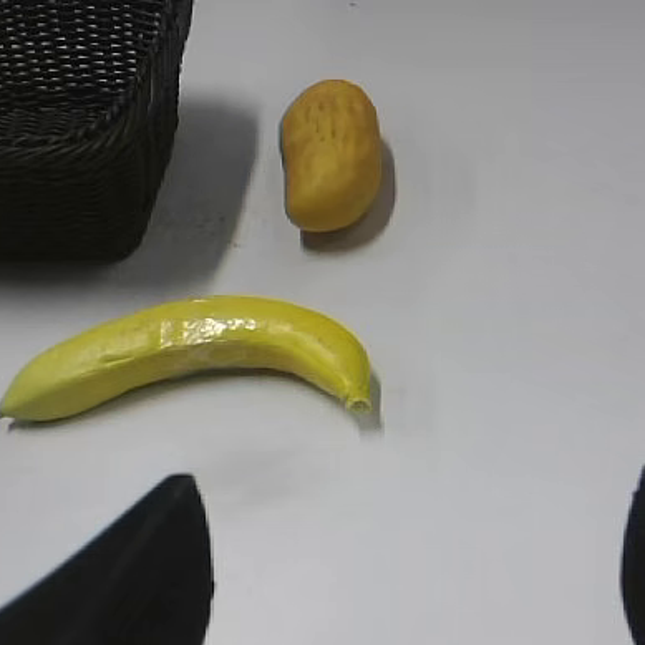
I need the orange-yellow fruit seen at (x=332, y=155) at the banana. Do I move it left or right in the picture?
Left

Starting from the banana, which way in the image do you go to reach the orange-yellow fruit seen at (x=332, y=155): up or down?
Up

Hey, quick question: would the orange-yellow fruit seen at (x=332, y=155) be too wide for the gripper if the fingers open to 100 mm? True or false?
False

